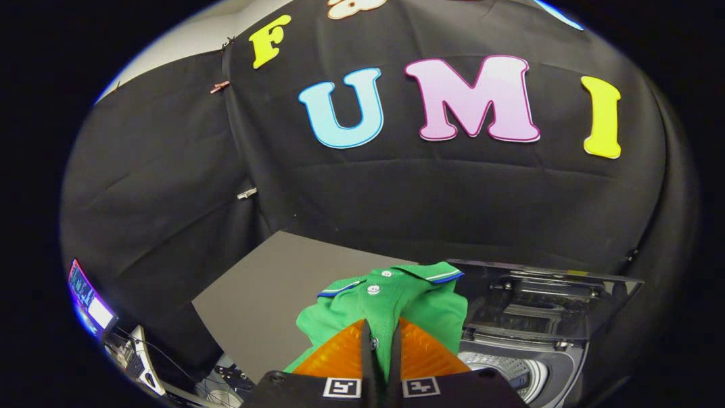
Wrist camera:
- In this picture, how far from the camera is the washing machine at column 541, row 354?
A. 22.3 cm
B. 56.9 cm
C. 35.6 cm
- A. 22.3 cm
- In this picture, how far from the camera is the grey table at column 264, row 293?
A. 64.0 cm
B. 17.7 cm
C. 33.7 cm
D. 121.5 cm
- C. 33.7 cm
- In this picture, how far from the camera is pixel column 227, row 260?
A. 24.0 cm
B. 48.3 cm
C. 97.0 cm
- C. 97.0 cm
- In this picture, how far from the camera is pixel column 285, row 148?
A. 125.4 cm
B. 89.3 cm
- B. 89.3 cm
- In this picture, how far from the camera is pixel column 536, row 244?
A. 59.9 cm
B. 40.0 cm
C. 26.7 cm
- A. 59.9 cm
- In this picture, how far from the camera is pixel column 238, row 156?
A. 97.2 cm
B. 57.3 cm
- A. 97.2 cm
